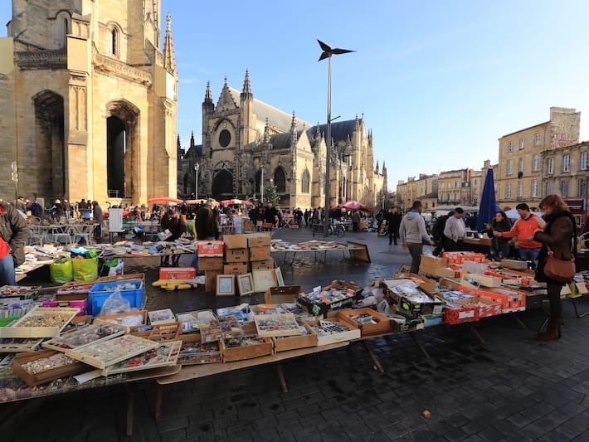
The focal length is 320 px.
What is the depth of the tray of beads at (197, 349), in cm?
272.1
